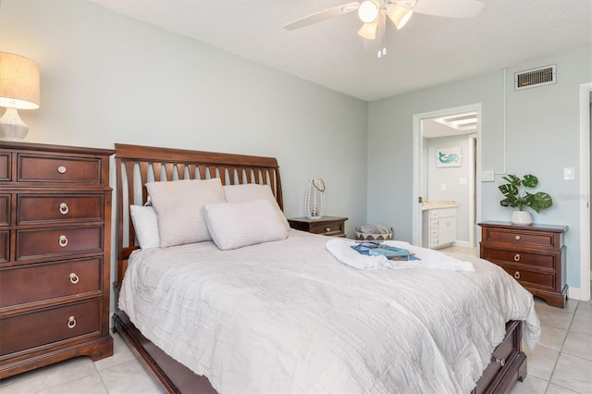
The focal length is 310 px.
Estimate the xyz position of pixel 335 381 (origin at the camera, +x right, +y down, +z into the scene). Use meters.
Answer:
(0.09, 0.44, 0.73)

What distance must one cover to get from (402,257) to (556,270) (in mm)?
2274

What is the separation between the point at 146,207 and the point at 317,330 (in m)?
1.85

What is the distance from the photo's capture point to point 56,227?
1.74m

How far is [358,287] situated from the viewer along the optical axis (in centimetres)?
123

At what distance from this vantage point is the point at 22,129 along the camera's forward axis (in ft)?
5.95

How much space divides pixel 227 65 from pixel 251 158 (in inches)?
38.0

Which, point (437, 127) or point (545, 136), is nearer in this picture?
point (545, 136)

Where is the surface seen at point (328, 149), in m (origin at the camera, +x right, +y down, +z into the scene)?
(0.45, -0.66, 4.23)

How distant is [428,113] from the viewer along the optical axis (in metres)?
4.18

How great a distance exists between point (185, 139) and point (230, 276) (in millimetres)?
1816

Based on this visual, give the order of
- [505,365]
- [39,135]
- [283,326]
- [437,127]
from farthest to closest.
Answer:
[437,127] → [39,135] → [505,365] → [283,326]

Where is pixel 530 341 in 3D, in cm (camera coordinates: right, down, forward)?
(132, 81, 172)

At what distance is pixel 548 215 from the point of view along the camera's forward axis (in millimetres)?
3268

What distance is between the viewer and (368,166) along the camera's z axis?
4.89 meters

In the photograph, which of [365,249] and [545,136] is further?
[545,136]

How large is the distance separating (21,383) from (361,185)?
4175mm

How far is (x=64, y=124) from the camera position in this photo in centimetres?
218

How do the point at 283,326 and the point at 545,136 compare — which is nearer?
the point at 283,326

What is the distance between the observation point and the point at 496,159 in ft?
11.8

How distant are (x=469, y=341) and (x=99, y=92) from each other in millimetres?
2805

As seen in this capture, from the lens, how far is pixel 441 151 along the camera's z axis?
6.42 metres

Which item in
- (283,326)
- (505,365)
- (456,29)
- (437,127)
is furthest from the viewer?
(437,127)
